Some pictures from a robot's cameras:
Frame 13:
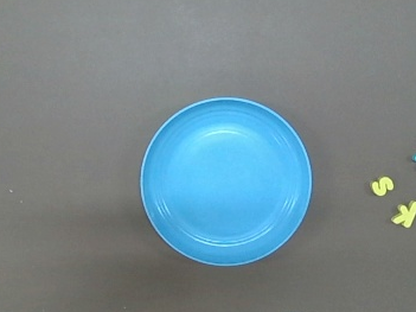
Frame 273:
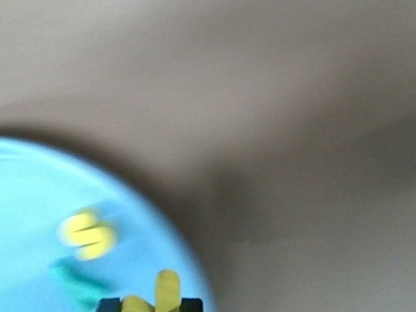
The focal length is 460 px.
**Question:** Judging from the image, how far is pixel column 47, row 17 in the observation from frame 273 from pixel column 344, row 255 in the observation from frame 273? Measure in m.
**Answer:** The distance is about 0.174 metres.

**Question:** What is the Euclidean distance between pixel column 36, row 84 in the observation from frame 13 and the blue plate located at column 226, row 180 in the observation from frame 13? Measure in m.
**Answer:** Straight line: 0.256 metres.

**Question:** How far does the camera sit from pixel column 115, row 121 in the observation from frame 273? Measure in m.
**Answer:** It's about 0.206 metres away.

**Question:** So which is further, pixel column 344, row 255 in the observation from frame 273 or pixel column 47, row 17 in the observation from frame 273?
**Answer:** Pixel column 344, row 255 in the observation from frame 273, I'd say.

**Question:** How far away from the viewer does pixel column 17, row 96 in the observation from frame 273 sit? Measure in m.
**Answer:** The camera is 0.205 metres from pixel column 17, row 96 in the observation from frame 273.

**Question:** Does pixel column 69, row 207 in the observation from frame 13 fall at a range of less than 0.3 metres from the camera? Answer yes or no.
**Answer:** No.

